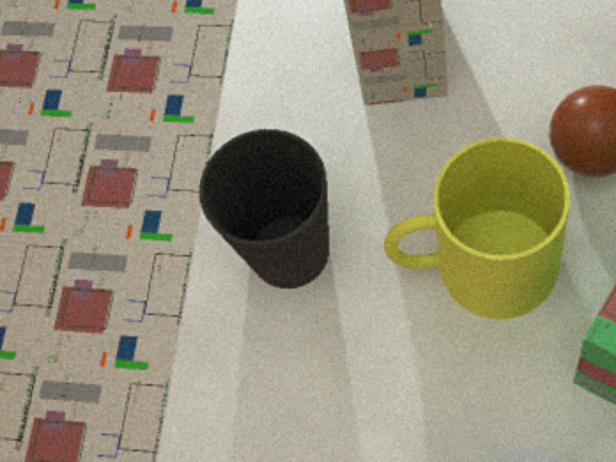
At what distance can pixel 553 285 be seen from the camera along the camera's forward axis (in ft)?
2.60

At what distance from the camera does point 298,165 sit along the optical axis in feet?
2.57

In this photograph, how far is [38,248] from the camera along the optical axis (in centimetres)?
183.1

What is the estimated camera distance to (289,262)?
77.0cm

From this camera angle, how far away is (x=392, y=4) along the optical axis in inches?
30.13

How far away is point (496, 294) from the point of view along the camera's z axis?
0.75m

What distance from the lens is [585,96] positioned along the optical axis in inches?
31.05

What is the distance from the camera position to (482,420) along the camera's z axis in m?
0.77

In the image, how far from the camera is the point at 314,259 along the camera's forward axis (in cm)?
79.2
